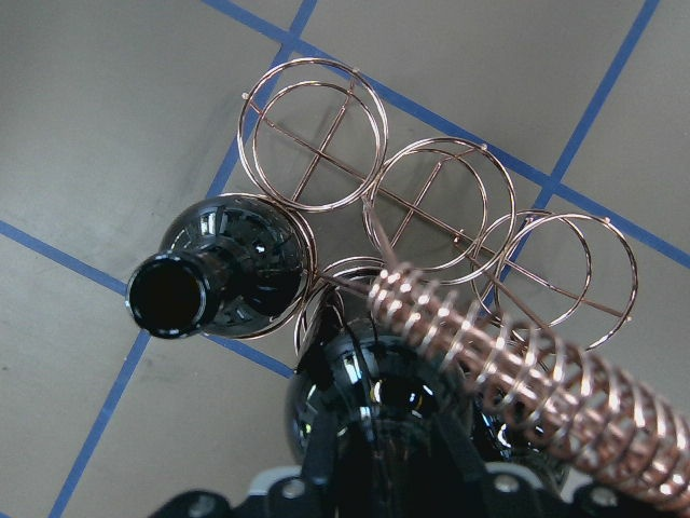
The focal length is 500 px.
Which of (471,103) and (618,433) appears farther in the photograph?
(471,103)

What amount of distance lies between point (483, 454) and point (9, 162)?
1.345 ft

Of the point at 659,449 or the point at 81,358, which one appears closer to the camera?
the point at 659,449

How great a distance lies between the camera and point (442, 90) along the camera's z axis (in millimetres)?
391

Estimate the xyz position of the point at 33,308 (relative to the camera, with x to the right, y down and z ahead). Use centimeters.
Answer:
(-26.3, 4.3, 41.2)

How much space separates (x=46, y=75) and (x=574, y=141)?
1.376 ft

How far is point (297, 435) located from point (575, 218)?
12.12 inches

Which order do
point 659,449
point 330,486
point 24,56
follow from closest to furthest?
point 330,486
point 659,449
point 24,56

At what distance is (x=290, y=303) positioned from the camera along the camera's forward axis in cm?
25.6

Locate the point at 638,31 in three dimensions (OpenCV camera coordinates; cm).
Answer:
(22.4, -17.5, 38.7)

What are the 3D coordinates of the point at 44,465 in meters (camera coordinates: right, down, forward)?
(-0.266, 0.182, 0.429)

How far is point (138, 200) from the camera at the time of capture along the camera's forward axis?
0.401 m

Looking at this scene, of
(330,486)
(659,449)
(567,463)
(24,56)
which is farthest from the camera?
(24,56)

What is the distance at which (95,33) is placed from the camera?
1.264ft

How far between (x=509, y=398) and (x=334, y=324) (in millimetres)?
91

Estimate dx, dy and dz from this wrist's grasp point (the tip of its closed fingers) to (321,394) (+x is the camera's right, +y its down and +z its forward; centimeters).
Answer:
(-2.2, -0.9, 2.5)

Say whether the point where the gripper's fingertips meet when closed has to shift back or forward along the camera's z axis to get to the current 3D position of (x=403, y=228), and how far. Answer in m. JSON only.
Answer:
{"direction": "forward", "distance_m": 0.241}

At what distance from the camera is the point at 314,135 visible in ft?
1.296

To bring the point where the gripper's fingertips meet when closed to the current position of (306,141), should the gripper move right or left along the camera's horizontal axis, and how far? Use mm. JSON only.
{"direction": "left", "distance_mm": 46}

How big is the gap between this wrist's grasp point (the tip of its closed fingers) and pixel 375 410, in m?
0.011

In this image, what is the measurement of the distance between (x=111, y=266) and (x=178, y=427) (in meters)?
0.148

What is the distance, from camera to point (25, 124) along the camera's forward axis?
0.394 metres

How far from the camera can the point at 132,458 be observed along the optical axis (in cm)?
42.8

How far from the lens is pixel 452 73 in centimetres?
39.0

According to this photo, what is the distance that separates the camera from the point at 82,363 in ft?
1.370

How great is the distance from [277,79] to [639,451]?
34.6cm
